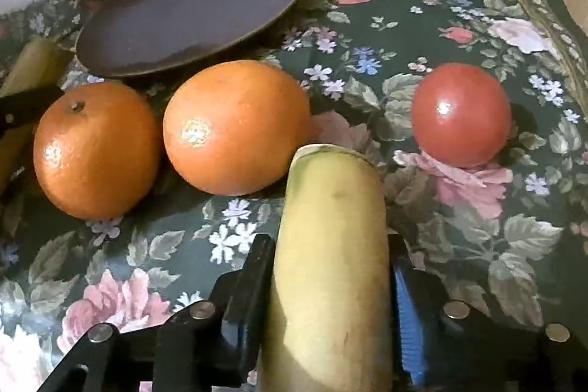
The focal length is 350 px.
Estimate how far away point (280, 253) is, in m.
0.098
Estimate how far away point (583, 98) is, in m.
0.181
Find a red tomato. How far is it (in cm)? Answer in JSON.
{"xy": [460, 105], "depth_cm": 13.0}
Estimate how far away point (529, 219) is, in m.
0.129
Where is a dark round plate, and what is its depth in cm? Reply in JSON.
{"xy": [184, 10], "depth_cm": 24.9}
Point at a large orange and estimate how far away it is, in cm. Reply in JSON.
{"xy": [237, 121], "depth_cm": 11.9}
